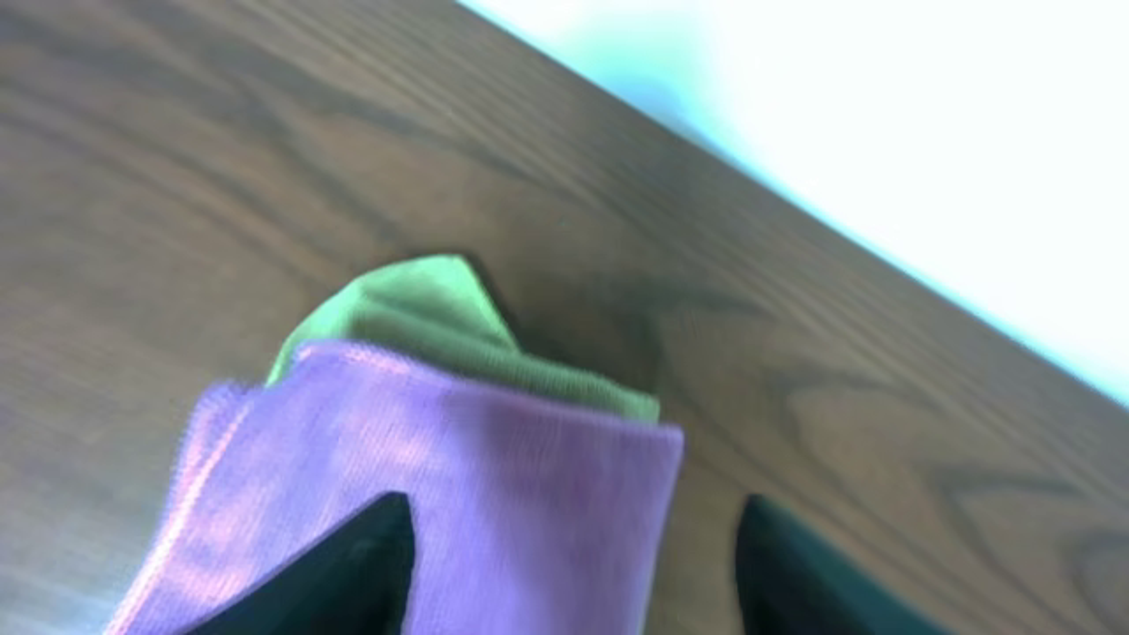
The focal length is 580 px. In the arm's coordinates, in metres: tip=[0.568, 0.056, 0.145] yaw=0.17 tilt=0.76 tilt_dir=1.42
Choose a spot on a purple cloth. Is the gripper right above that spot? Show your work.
Purple cloth: at (535, 478)
Spot straight below the gripper: (475, 494)
Error right in the image ≈ 0.019 m
Error up in the image ≈ 0.006 m
Image right, in the arm's axes = (cos(yaw), sin(yaw)) = (cos(0.17), sin(0.17)) = (0.986, 0.169)
Image up, in the arm's axes = (-sin(yaw), cos(yaw)) = (-0.169, 0.986)
Move = error right * image right + error up * image up = 0.019 * (0.986, 0.169) + 0.006 * (-0.169, 0.986) = (0.018, 0.009) m
New position = tip + move = (0.568, 0.056) + (0.018, 0.009) = (0.586, 0.065) m
Distance to move = sqrt(0.018^2 + 0.009^2) = 0.02012 m
Lined up (within 0.02 m)? 0.02012 >= 0.02, so no
